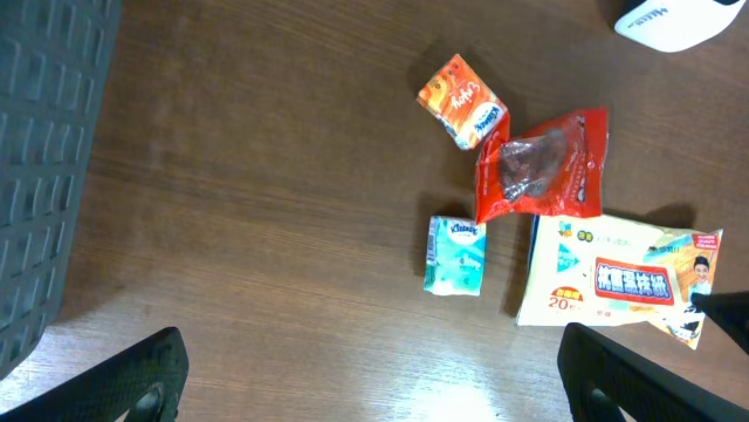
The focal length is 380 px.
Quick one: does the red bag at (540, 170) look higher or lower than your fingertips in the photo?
The red bag at (540, 170) is higher in the photo.

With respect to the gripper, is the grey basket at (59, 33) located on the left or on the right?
I'd say left.

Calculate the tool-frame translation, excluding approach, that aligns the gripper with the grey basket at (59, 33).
Go 0.198 meters left and 0.069 meters up.

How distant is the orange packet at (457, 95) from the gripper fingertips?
I estimate 0.304 meters.

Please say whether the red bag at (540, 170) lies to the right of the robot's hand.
Yes.

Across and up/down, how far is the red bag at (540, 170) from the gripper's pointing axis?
Move the gripper 0.160 meters right and 0.054 meters down.

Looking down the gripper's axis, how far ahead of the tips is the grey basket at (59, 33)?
The grey basket at (59, 33): 0.190 meters.

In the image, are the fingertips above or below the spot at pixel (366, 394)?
The fingertips appear above the spot at pixel (366, 394) in the image.

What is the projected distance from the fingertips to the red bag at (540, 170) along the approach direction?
I'd say 0.277 meters.

